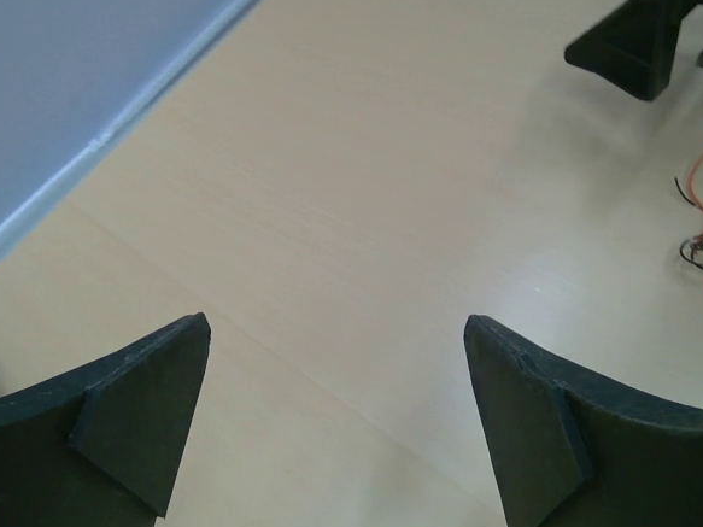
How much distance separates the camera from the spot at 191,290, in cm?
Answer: Roughly 38.9 cm
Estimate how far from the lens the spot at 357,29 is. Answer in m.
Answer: Roughly 0.497 m
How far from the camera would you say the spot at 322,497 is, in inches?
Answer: Roughly 11.4 in
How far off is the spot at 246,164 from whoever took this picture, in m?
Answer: Roughly 0.442 m
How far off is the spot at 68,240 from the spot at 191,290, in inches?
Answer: Roughly 6.3 in
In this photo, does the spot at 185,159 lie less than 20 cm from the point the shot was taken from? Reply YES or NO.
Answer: NO
